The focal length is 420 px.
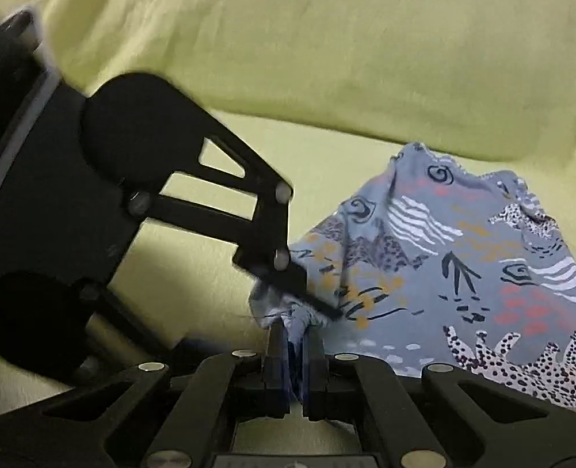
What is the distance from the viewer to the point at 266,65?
0.58m

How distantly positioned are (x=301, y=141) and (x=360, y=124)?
119 mm

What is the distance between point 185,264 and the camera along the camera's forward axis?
0.924ft

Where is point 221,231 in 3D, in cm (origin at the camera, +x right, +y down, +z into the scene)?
(-2.5, -0.1, 15.9)

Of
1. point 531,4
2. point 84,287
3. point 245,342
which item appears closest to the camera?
point 84,287

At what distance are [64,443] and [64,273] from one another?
0.08 meters

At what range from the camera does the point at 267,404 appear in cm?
9.2

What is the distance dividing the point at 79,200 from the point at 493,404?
0.407 ft

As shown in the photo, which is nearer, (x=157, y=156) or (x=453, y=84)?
(x=157, y=156)

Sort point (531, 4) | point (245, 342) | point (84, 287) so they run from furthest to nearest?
point (531, 4)
point (245, 342)
point (84, 287)

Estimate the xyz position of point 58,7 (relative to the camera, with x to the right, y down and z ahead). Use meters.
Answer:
(-0.366, -0.361, 0.552)

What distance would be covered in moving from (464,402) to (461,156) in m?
0.62

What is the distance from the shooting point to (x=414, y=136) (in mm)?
615

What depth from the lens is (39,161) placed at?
11.2cm

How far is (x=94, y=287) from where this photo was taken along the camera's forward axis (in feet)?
0.43

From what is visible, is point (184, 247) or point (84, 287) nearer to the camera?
point (84, 287)

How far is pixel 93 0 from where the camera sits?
1.863 ft

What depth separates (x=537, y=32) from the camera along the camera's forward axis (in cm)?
54.6

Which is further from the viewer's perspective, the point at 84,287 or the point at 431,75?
the point at 431,75

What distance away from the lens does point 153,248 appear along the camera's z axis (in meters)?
0.29

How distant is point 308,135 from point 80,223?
0.47 meters

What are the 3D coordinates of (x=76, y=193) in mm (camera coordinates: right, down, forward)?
(-65, -13, 122)

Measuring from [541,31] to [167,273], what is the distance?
651mm
